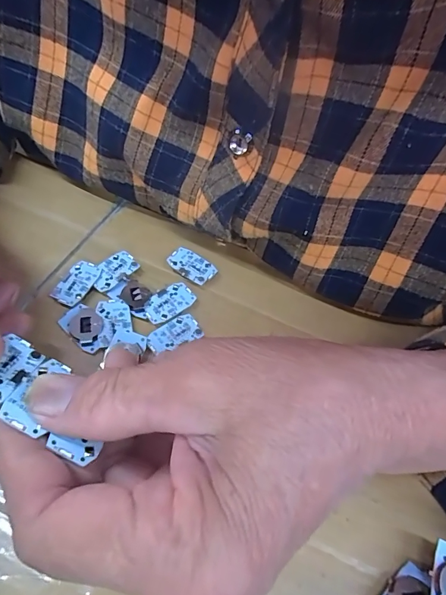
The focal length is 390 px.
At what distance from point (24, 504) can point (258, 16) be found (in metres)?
0.191

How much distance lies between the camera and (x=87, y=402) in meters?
0.121

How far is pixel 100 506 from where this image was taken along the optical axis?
0.333 ft

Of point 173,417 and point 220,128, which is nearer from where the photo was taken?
point 173,417

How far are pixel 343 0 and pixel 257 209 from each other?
0.097 meters

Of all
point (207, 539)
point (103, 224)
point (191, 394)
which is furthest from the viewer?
point (103, 224)

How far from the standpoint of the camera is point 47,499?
0.106m

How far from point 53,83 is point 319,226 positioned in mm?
185

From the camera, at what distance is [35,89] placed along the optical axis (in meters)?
0.238

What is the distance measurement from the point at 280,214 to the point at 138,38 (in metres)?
0.119

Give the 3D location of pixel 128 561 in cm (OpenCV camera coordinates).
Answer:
(-2.2, 6.2, 9.1)

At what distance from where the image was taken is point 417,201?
18.9 centimetres

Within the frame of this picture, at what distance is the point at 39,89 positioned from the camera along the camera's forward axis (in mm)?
239

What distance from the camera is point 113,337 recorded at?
0.670 ft

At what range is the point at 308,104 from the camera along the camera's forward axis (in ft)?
0.605

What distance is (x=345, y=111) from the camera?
178mm

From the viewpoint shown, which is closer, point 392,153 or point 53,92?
point 392,153

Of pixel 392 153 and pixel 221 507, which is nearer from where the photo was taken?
pixel 221 507

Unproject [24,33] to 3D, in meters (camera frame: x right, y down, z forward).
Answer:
(-0.114, -0.152, 0.222)

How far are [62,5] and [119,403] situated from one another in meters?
0.224

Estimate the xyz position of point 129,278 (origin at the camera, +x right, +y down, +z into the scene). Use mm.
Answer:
(-55, -11, 229)

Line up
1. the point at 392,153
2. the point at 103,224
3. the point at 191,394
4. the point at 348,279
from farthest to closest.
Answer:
the point at 103,224
the point at 348,279
the point at 392,153
the point at 191,394
